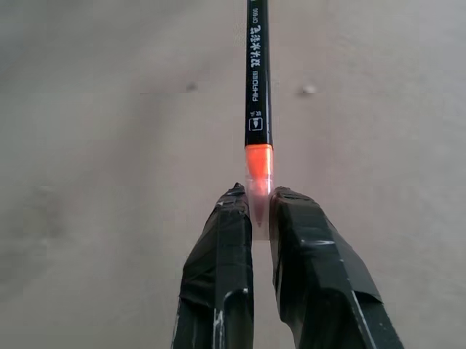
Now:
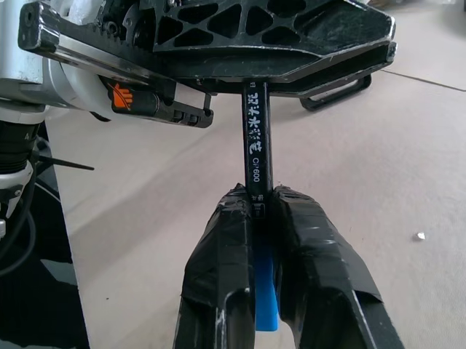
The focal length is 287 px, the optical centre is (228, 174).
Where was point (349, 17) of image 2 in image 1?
moved
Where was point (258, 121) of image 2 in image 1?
moved
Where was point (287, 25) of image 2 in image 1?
moved
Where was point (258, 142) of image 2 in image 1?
moved
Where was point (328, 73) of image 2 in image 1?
moved
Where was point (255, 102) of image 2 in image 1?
moved
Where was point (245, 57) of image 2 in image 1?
moved
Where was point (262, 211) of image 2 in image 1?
moved
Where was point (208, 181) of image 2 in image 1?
[86, 50]
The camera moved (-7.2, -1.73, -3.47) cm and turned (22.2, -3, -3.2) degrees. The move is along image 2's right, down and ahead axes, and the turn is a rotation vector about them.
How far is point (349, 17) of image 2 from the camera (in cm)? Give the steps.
In image 1: it moved, so can't triangulate
Estimated depth ≈ 7.2 cm
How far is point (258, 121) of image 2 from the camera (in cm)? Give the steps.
In image 1: it moved, so can't triangulate
Estimated depth ≈ 9.0 cm
